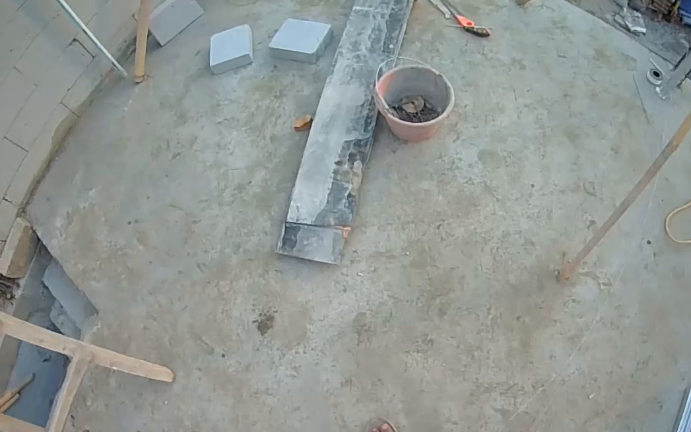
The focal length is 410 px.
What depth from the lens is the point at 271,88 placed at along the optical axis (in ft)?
5.525

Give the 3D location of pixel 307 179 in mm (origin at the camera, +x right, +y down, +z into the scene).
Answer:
(-136, -132, 1446)

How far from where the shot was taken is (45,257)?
1770 mm

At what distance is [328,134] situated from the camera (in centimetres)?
149.0

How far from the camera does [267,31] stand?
179.0 centimetres

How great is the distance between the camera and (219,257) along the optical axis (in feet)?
4.855

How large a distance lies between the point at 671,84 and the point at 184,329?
96.18 inches

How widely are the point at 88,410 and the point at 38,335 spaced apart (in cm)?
65.8

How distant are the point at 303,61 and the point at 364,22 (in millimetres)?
312

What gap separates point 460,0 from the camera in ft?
5.573

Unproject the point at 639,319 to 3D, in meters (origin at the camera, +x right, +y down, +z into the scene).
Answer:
(1.078, 0.350, 1.166)

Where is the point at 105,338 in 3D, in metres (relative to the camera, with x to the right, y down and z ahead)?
(-1.027, 0.468, 1.432)

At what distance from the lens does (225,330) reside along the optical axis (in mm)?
1393

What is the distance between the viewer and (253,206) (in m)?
1.539

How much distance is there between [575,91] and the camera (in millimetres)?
1491

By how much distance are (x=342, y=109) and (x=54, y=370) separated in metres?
2.426

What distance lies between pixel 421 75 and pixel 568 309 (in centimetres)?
99.0
